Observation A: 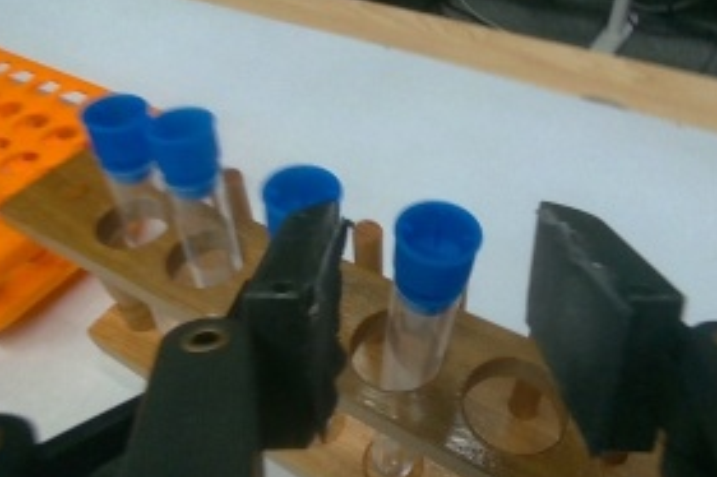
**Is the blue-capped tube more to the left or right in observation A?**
Left

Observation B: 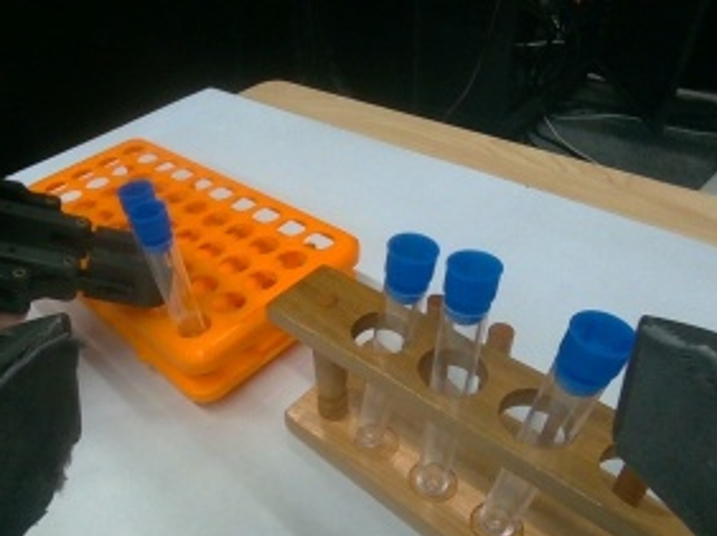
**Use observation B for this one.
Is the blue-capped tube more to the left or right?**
Right

